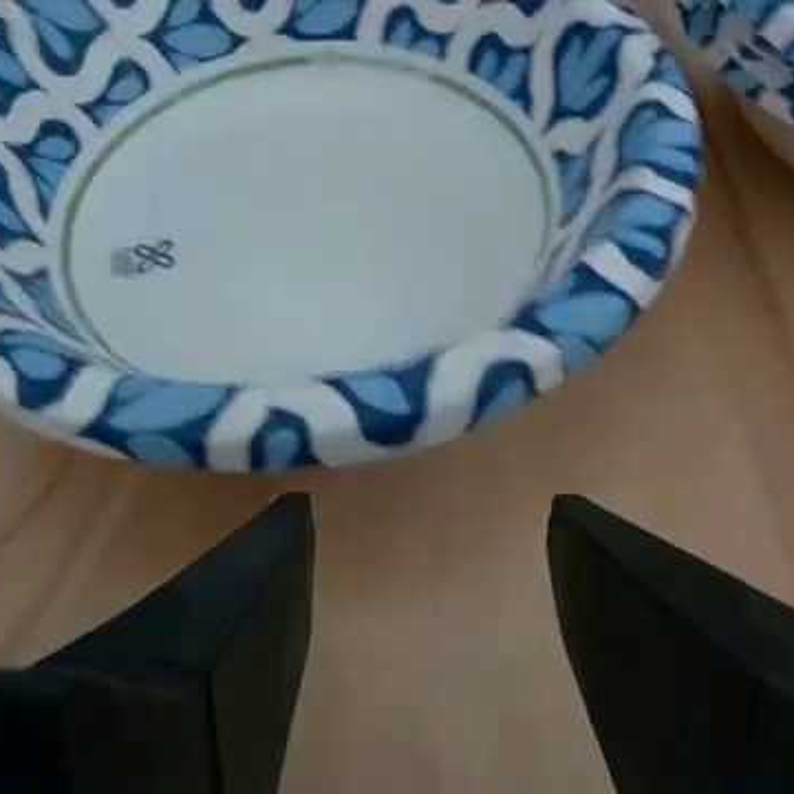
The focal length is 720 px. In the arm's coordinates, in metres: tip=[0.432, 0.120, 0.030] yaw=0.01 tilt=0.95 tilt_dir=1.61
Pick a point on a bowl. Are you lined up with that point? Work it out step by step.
Bowl: pixel (281, 230)
Spot straight below the gripper: (421, 602)
Offset right in the picture ≈ -0.032 m
Offset up in the picture ≈ 0.097 m
Picture right, in the arm's axes = (cos(yaw), sin(yaw)) = (cos(0.01), sin(0.01)) = (1.000, 0.010)
Picture up, in the arm's axes = (-sin(yaw), cos(yaw)) = (-0.010, 1.000)
Move = offset right × picture right + offset up × picture up = -0.032 × (1.000, 0.010) + 0.097 × (-0.010, 1.000) = (-0.033, 0.097) m
Goal = tip + move = (0.432, 0.120) + (-0.033, 0.097) = (0.399, 0.217) m
Distance to move = √((-0.033)² + 0.097²) = 0.102 m
Lined up (within 0.02 m)? 0.102 ≥ 0.02, so no
